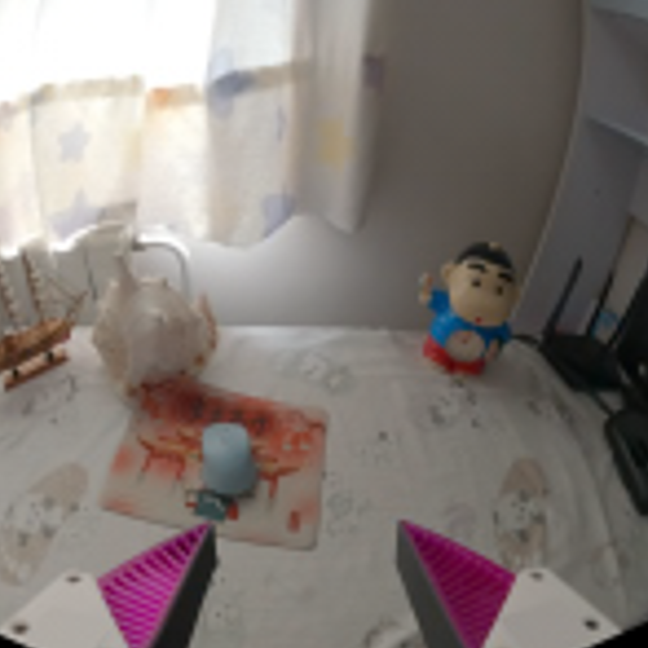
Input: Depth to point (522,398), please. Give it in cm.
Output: 59.8 cm.
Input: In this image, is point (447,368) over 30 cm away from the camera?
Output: Yep.
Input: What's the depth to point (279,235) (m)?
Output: 0.812 m.
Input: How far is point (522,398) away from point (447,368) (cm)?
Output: 14.9 cm.
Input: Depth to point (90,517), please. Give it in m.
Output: 0.342 m.
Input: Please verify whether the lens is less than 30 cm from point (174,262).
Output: Nope.
